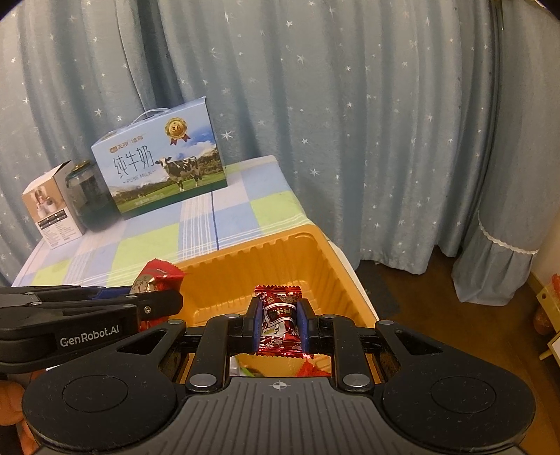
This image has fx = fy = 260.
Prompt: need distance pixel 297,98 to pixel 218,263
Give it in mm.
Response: 580 mm

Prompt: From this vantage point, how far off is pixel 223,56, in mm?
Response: 555 mm

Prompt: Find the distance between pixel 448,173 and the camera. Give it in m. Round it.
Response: 0.82 m

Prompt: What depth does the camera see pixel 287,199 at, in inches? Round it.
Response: 19 in

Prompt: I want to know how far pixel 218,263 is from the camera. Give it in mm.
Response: 309 mm

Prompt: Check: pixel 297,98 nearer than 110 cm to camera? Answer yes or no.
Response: Yes

